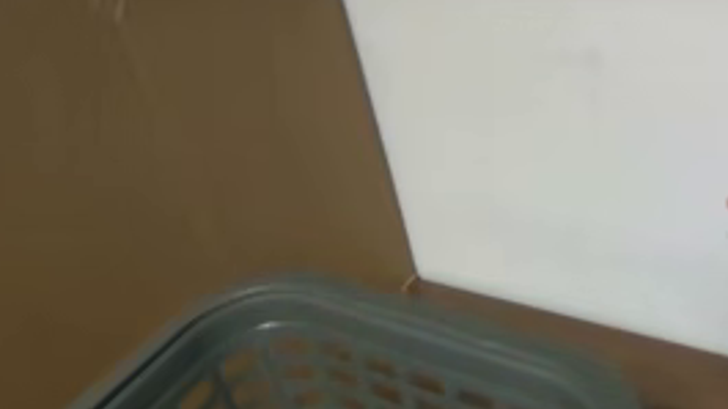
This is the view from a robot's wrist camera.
Give the depth of the point at (221, 251) relative to the camera. -> about 75.7 centimeters
Range to the point at (20, 179)? -> about 60.8 centimeters
So how far away from us is the point at (605, 45) in this picture? -> about 68.8 centimeters
More than 100 centimeters between the camera and the point at (215, 157)? -> nope
Estimate depth: the point at (635, 360). -> about 80.9 centimeters
